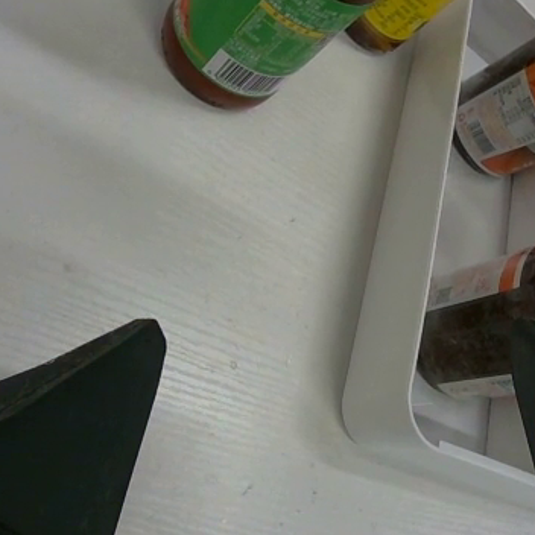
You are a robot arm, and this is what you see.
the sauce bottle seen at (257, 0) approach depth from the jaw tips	10.9 centimetres
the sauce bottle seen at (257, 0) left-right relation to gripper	left
